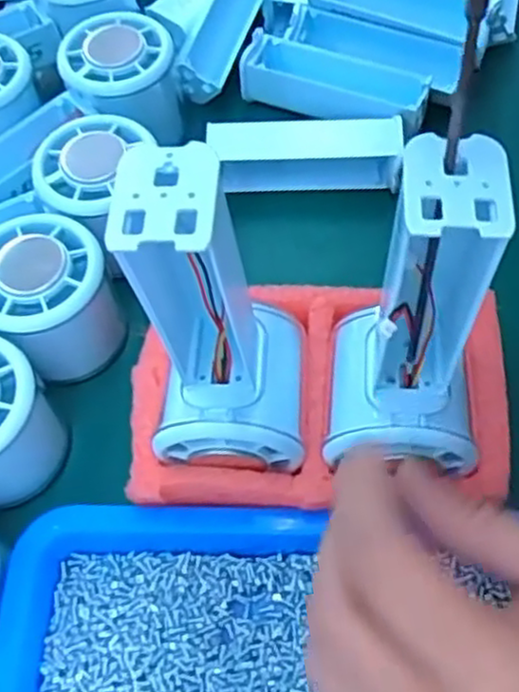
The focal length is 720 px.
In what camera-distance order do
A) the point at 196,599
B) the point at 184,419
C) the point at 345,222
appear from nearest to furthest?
the point at 184,419 < the point at 196,599 < the point at 345,222

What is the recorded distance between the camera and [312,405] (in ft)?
0.909

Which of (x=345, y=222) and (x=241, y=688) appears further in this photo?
(x=345, y=222)

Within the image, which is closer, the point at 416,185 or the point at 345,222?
the point at 416,185

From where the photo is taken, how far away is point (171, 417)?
0.842 feet

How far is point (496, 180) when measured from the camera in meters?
0.174

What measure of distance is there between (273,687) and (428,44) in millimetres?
325

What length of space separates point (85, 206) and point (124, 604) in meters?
0.165

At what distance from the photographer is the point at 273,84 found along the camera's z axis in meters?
0.395

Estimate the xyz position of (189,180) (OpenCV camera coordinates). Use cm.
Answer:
(-1.7, -4.0, 17.7)

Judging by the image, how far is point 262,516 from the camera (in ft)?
0.923

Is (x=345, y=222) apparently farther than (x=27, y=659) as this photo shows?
Yes

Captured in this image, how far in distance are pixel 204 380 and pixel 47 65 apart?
0.256 meters

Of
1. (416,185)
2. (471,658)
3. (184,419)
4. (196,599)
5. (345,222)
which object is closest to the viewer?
(471,658)

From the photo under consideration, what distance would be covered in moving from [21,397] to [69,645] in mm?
94

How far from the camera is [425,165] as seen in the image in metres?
0.177

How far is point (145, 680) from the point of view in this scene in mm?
268

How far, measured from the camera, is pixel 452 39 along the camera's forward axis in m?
0.381

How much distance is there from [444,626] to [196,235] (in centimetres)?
10.4

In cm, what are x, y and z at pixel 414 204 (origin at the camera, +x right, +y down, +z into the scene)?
(3.7, -3.4, 17.2)

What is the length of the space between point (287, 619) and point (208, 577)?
1.37 inches

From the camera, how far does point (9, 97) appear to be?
1.156 ft

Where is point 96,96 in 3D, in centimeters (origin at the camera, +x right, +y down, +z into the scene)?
(-7.9, -12.0, 34.9)
